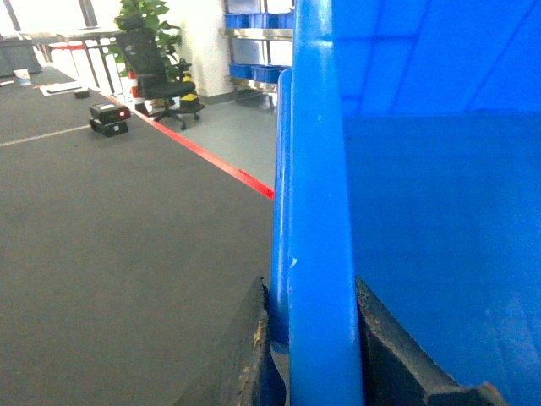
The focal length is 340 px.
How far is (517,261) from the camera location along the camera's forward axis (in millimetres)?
242

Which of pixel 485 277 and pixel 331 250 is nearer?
pixel 331 250

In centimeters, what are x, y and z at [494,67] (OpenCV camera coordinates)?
(15.8, -10.5, 24.7)

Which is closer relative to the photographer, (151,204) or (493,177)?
(493,177)

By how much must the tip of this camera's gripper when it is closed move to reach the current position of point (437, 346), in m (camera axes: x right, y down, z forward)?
(0.095, 0.066, 0.119)

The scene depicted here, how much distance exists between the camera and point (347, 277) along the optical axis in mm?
81

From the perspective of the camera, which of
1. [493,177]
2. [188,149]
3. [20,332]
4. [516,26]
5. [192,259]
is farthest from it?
[188,149]

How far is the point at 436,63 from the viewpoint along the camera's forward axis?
9.56 inches

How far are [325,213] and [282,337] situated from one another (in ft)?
0.102

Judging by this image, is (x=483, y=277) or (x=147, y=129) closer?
(x=483, y=277)

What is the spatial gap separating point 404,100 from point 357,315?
0.246m

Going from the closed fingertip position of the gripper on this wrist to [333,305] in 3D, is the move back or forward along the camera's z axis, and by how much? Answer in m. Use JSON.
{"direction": "back", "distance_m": 0.023}

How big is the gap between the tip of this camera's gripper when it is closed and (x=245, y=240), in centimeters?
49.8

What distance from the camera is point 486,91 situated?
272 mm

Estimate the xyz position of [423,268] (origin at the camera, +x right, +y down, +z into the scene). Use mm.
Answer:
(103, 41, 241)

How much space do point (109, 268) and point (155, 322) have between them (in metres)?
0.164

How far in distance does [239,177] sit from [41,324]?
1.588 ft

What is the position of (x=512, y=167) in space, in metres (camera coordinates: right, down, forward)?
(0.189, -0.035, 0.272)

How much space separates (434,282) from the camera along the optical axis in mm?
237

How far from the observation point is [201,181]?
0.809 metres

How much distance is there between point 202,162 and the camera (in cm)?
90.4

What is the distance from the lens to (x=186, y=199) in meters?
0.739

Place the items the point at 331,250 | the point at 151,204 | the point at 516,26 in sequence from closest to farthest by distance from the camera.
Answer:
1. the point at 331,250
2. the point at 516,26
3. the point at 151,204

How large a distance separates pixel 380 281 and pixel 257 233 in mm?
388

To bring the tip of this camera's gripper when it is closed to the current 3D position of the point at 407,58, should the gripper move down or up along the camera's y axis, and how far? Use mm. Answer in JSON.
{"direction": "up", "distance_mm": 130}

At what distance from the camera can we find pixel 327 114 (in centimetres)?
10.1

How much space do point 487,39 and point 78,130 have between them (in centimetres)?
127.6
